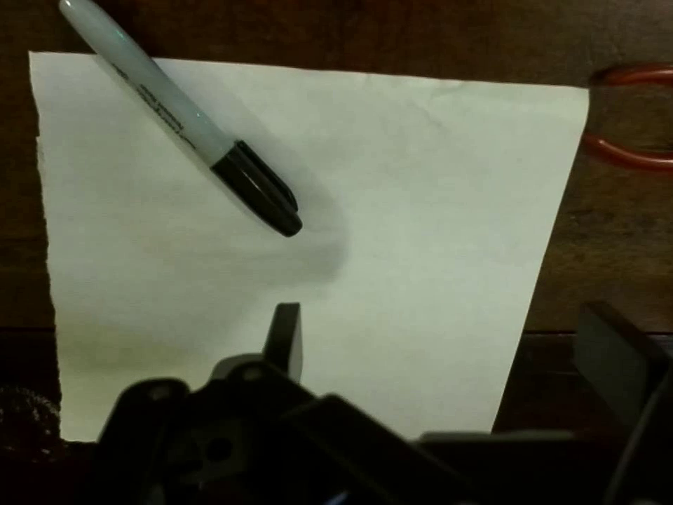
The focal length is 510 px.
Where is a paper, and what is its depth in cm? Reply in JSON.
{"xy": [405, 232], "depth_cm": 27.0}
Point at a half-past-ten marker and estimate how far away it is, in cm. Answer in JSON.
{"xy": [174, 105], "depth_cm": 22.7}
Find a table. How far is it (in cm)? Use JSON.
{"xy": [665, 245], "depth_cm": 27.1}
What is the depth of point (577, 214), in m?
0.26
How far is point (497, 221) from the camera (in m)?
0.27
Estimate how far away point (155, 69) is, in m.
0.22
